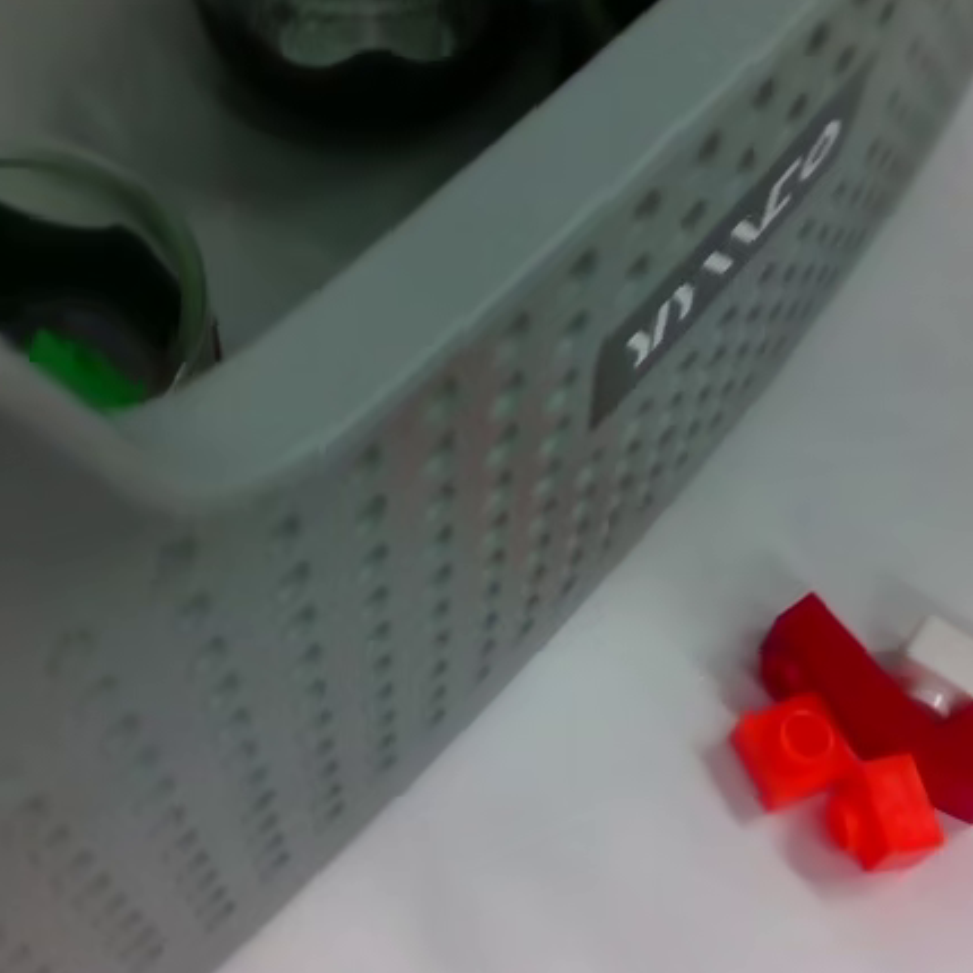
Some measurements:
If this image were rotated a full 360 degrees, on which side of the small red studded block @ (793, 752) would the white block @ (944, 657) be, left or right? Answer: Right
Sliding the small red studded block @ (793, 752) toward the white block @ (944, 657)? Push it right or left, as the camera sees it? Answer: Right
